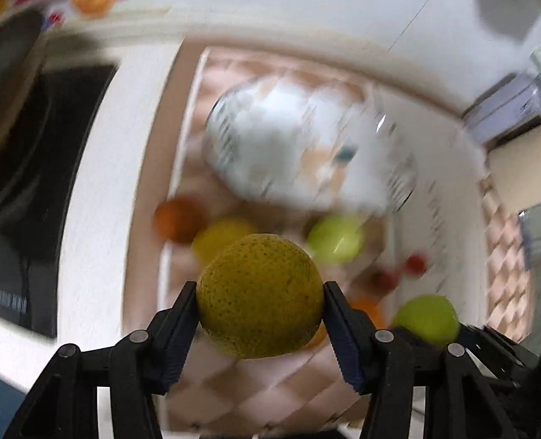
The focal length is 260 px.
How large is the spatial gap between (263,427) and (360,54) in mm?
562

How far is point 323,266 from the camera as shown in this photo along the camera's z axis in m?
0.287

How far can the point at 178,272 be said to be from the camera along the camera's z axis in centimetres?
25.1

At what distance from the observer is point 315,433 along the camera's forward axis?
235mm

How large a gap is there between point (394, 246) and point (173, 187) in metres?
0.284

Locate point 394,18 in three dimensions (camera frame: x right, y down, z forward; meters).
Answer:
(0.198, -0.313, 0.276)

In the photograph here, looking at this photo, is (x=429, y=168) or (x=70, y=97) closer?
(x=70, y=97)

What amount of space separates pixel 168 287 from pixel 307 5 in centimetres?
42.1

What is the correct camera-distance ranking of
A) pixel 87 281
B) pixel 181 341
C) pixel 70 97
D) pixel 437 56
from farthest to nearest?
pixel 437 56 → pixel 70 97 → pixel 87 281 → pixel 181 341

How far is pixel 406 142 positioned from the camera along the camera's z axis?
36.5 centimetres

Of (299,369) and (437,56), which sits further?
(437,56)

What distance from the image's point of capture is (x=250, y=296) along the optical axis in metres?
0.094

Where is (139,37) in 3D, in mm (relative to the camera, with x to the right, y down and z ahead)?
(-212, -302, 306)

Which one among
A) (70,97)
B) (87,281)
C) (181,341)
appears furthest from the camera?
(70,97)

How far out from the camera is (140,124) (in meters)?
0.278

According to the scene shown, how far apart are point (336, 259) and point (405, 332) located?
115 mm

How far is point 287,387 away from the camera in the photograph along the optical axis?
0.805ft

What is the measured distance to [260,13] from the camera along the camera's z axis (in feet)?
0.984

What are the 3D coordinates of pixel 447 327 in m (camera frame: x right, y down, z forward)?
(0.131, 0.079, 0.144)

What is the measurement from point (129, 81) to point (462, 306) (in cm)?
62.4

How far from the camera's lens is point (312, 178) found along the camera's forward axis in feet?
0.985

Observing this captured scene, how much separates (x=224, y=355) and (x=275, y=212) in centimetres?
16.7

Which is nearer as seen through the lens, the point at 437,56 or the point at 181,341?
the point at 181,341
